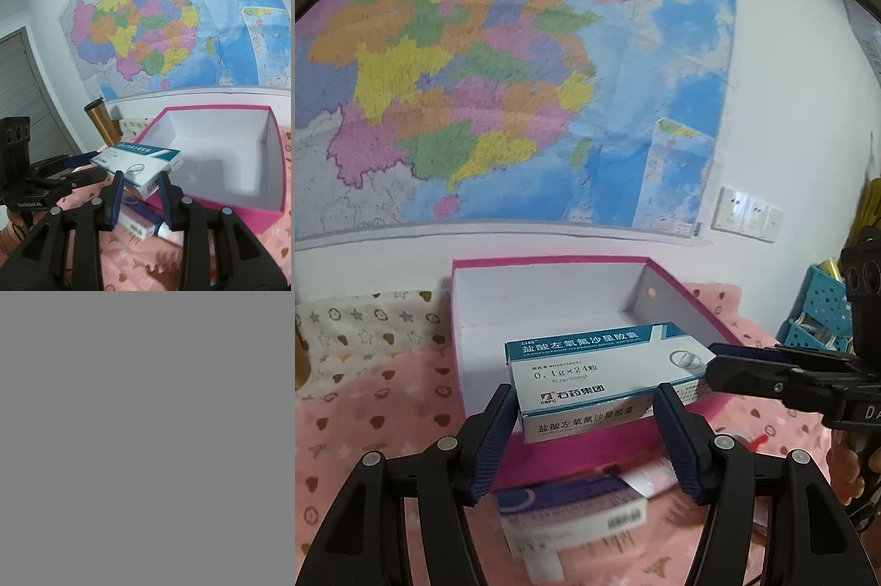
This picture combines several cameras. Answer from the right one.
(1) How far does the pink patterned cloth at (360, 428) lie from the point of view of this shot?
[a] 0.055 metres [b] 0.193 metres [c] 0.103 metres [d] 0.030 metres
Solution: b
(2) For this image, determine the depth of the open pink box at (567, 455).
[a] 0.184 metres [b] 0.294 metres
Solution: a
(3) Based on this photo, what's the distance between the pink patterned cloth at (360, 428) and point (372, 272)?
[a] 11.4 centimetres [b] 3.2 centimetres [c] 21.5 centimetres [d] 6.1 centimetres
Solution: c
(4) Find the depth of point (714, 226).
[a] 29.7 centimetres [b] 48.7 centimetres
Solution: b
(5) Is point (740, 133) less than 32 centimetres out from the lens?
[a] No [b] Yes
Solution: a
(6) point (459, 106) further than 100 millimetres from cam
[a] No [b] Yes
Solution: b
